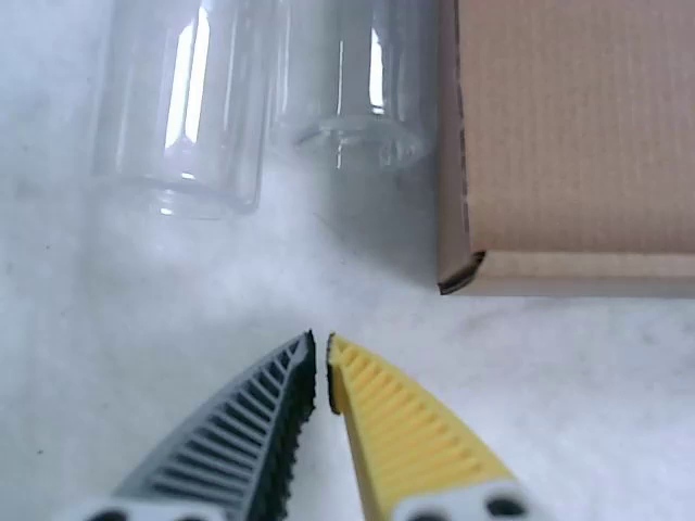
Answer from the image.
Between the surface at column 318, row 115 and the surface at column 468, row 475, the more distant from the lens is the surface at column 318, row 115.
In camera coordinates, the surface at column 353, row 214 has a depth of 0.16 m.
Between the surface at column 672, row 15 and the surface at column 318, row 115, the distance is 0.12 m.
Along the camera's viewing axis, the surface at column 672, row 15 is 0.16 m out.
Measured point to point, the surface at column 353, row 214 and the surface at column 619, row 347 are 0.10 m apart.
The camera sees the surface at column 619, row 347 at a depth of 0.16 m.
The range from the camera to the surface at column 277, row 328 is 0.15 m.
